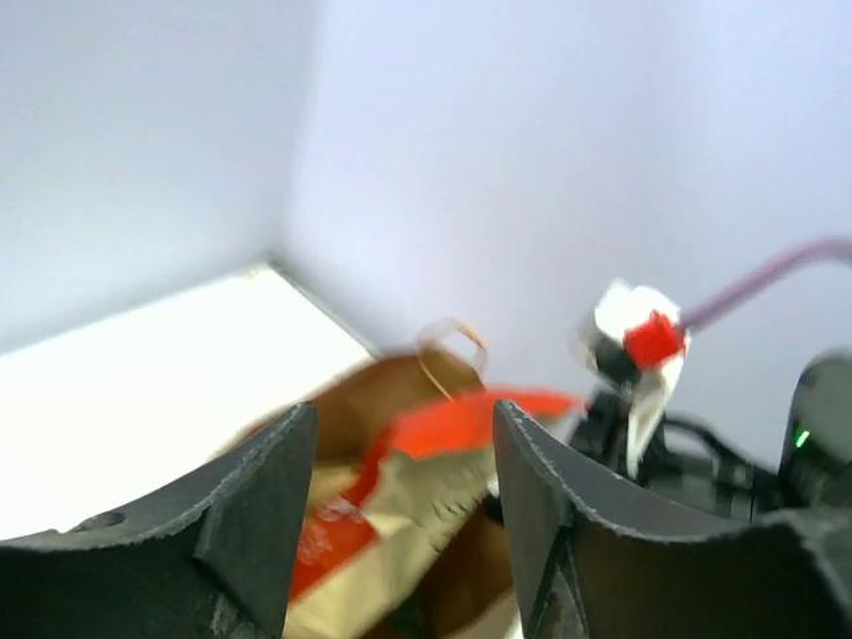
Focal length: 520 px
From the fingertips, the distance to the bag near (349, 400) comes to 31.2 centimetres.
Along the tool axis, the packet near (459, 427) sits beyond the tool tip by 6.0 centimetres.
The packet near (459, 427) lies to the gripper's right.
